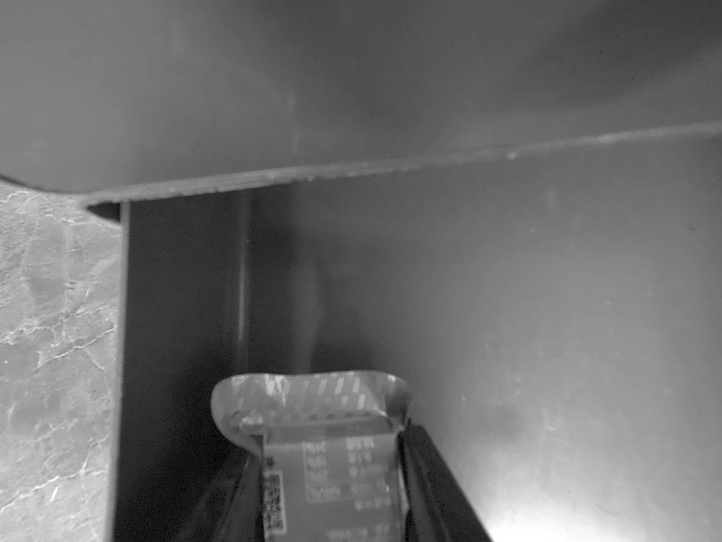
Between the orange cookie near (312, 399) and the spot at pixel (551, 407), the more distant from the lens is the spot at pixel (551, 407).
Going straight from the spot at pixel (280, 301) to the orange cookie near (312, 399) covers 1.7 in.
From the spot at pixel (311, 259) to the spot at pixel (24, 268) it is 5.1 in.
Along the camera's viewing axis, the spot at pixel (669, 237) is 4.8 in out.
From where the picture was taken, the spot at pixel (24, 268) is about 5.6 in away.
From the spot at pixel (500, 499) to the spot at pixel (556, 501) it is 0.6 in.
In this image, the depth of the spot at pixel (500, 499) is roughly 4.7 in.
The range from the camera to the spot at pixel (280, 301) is 5.1 in.
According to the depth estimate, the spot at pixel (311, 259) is 5.1 in from the camera.
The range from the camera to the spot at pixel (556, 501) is 4.6 in.
